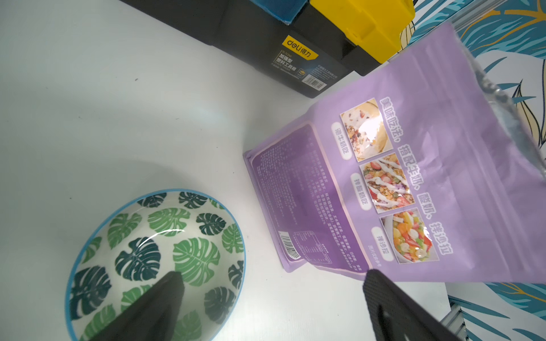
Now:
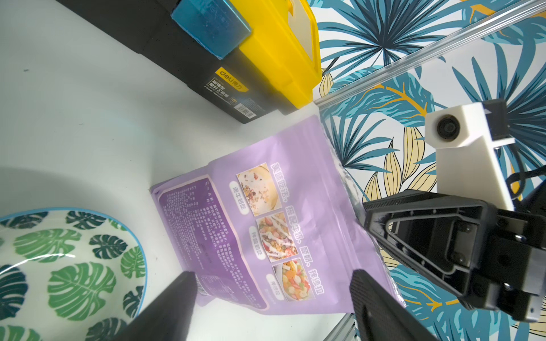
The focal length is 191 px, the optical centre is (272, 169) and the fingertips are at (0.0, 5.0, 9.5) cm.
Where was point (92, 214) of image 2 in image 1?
[196, 195]
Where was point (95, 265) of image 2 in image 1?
[202, 240]
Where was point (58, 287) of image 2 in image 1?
[179, 257]
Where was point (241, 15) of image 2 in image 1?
out of view
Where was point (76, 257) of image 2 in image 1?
[188, 233]
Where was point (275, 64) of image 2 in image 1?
[353, 9]
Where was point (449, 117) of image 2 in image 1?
out of view
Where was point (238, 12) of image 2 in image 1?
out of view
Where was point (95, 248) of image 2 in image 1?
[201, 225]
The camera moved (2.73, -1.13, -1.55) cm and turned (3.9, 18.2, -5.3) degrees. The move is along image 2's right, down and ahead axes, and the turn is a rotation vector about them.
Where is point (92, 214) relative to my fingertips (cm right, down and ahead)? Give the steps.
Match in image 1: (196, 195)
Lens distortion: small, but non-square pixels can throw off triangulation
Estimated depth: about 15.7 cm
Right of the camera: about -14.9 cm
Down from the camera: about 3.5 cm
From the fingertips = (right, down, depth) - fingertips = (-14.9, 3.5, 15.7) - (0.0, 5.0, 9.5) = (-14.9, -1.5, 6.2) cm
Between the fingers? no
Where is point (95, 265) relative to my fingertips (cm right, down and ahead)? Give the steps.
Match in image 1: (202, 240)
Lens distortion: small, but non-square pixels can throw off triangulation
Estimated depth: about 18.0 cm
Right of the camera: about -16.8 cm
Down from the camera: about 8.5 cm
From the fingertips = (right, down, depth) - fingertips = (-16.8, 8.5, 18.0) - (0.0, 5.0, 9.5) = (-16.8, 3.5, 8.5) cm
Between the fingers? no
